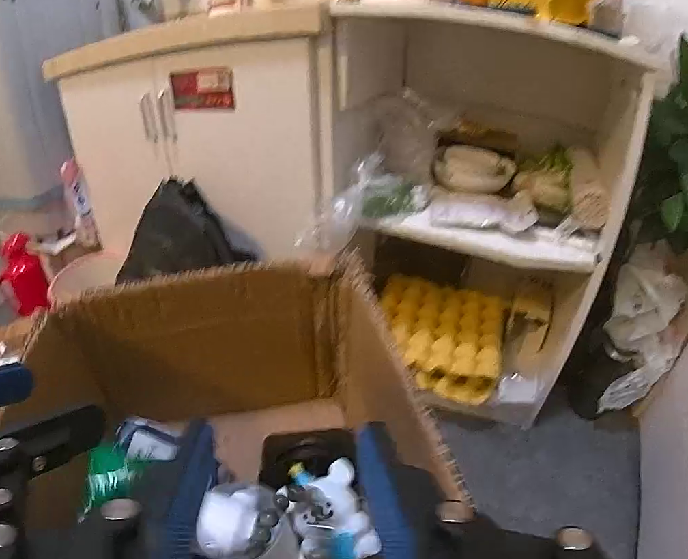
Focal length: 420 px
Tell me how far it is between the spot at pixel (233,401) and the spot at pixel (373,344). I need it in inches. 6.1 in
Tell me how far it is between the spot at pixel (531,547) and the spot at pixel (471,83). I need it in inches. 37.7 in
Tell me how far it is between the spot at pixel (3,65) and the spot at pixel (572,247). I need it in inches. 50.6 in
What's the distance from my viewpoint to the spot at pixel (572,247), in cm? 64.1 cm
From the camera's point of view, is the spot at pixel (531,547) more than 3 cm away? yes
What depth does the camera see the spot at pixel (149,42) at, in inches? 24.4 in
